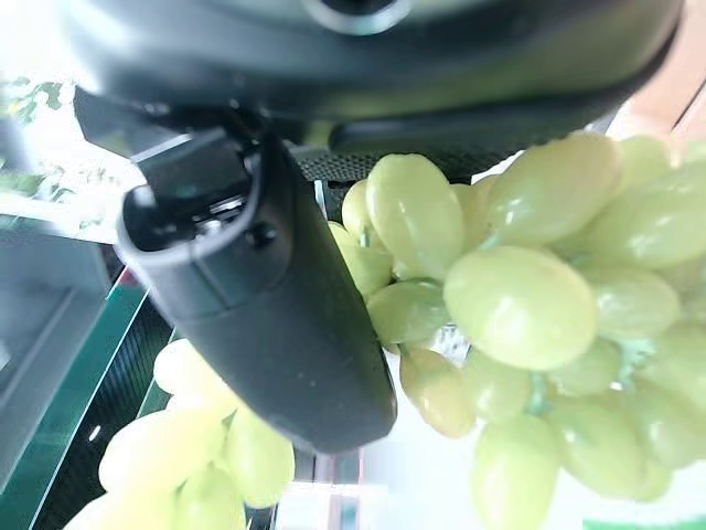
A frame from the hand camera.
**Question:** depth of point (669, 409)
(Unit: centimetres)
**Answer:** Looks like 7.3 centimetres.

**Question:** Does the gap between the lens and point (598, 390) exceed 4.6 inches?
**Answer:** No.

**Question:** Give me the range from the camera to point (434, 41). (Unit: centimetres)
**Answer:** Point (434, 41) sits about 4.1 centimetres away.

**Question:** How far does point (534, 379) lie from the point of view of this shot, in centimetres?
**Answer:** 8.3 centimetres, roughly.

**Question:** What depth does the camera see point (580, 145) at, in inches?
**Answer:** I'd estimate 2.6 inches.

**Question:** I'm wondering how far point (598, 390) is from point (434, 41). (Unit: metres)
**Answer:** Estimated: 0.086 metres.

